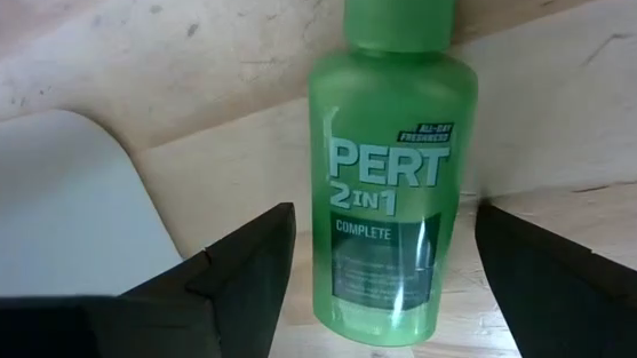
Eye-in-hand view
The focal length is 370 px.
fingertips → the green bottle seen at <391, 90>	49 mm.
